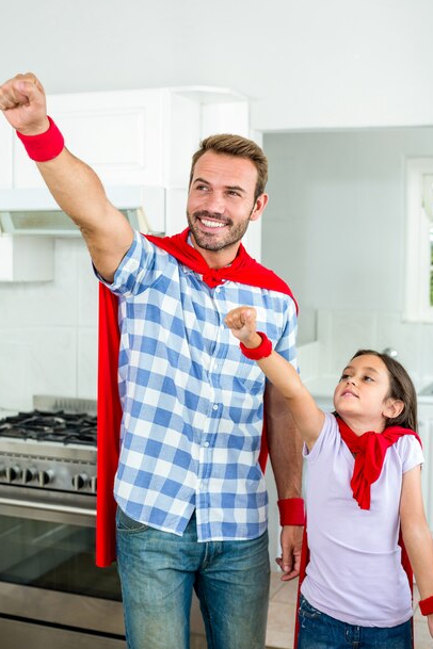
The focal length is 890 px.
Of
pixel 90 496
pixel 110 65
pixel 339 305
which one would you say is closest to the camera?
pixel 90 496

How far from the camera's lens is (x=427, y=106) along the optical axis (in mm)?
3240

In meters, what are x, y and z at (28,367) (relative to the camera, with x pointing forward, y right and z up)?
(3.90, -0.83, -0.19)

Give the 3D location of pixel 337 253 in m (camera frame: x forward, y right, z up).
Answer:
(5.14, 0.70, 0.41)

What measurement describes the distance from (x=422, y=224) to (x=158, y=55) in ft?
6.86

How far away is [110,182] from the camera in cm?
324

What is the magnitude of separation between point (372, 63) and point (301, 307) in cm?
195

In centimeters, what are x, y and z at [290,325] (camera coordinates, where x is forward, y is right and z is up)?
(213, 18, 0)

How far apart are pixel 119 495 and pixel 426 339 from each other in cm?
329

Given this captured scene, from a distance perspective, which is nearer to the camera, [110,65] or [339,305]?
[110,65]

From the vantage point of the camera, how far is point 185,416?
1965mm

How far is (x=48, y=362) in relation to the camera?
3.86 metres

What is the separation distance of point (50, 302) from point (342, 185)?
204 cm

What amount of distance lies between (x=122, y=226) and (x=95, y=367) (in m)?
2.04

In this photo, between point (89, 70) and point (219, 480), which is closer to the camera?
point (219, 480)

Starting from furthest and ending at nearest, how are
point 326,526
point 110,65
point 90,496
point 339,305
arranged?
point 339,305 > point 110,65 > point 90,496 > point 326,526

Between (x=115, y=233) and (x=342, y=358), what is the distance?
11.3 feet

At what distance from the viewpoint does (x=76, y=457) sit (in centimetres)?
298

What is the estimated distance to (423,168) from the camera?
4990 millimetres

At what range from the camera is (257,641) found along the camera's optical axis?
210 cm

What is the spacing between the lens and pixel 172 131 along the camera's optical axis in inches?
125

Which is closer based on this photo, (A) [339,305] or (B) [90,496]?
(B) [90,496]

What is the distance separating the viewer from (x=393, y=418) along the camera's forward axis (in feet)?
6.57
